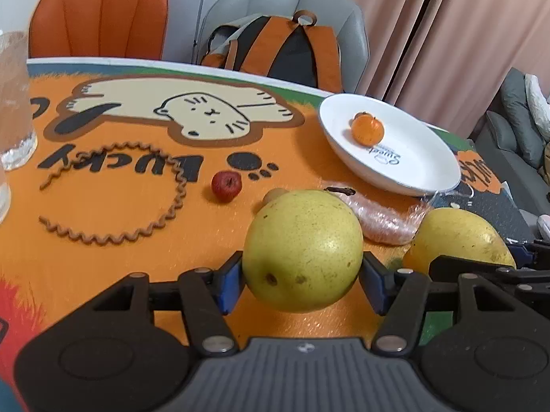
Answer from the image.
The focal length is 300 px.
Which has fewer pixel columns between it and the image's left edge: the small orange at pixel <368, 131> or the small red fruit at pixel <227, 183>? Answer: the small red fruit
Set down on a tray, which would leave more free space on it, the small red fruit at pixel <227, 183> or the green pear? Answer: the small red fruit
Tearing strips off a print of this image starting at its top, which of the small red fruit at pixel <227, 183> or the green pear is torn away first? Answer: the small red fruit
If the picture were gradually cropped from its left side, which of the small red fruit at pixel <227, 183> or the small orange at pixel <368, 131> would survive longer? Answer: the small orange
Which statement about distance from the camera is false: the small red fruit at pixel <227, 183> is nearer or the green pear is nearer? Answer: the small red fruit is nearer
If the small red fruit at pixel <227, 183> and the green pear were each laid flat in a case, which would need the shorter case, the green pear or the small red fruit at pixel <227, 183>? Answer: the small red fruit
